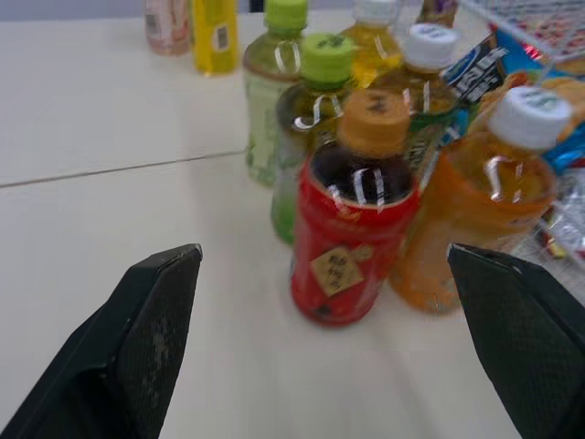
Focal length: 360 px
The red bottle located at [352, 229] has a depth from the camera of 17.5 cm.
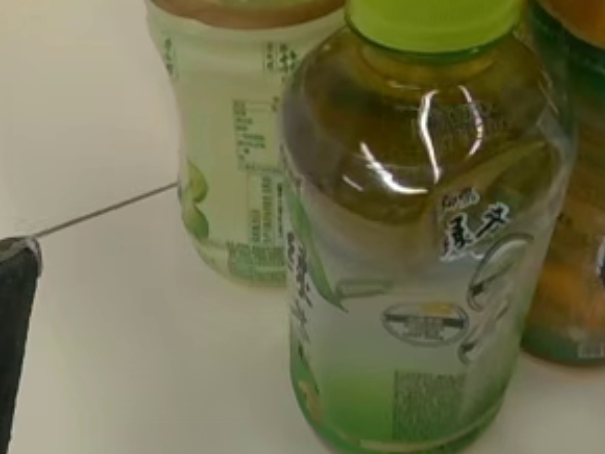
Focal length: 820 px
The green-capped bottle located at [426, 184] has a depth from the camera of 15.7 cm.
